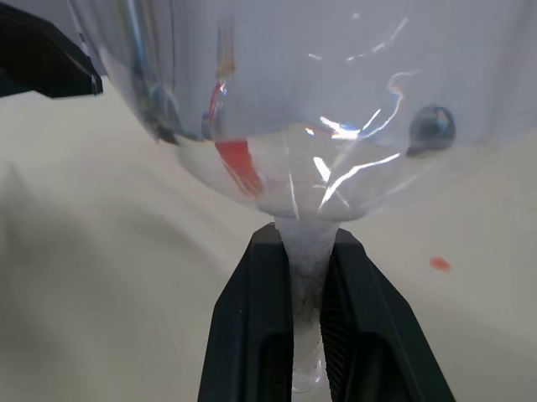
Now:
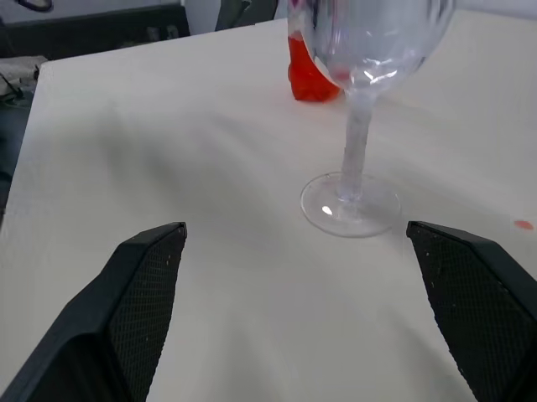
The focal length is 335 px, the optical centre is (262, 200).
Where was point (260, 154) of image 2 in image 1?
[151, 205]
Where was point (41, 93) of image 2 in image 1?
out of view
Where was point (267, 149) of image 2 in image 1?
[159, 198]
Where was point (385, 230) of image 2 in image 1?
hidden
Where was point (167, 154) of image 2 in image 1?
[35, 221]
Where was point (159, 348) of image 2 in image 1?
on the gripper
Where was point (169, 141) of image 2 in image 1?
[39, 205]
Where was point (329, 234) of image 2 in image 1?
hidden
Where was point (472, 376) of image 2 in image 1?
on the gripper
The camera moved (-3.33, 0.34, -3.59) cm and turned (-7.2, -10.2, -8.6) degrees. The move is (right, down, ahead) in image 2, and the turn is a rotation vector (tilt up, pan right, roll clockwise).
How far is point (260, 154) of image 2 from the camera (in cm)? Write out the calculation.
Match in image 1: (151, 205)
Lens distortion: small
Without the rotation = (151, 205) rotated by (7.2, 10.2, 8.6) degrees = (217, 152)
Parallax in x = 217 - 260 = -43 px
Pixels from centre = 217 - 262 = -45 px
Depth = (focal length * move right - pixels from centre * move ahead) / parallax = (335 * (-3.33) - (-45) * (-3.59)) / (-43) = (-1115.55 - 161.55) / (-43) = -1277.1 / (-43) = 29.7 cm
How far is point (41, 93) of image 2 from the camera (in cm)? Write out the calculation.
Match in image 1: out of view, so can't triangulate
Depth by eye ≈ 47.0 cm
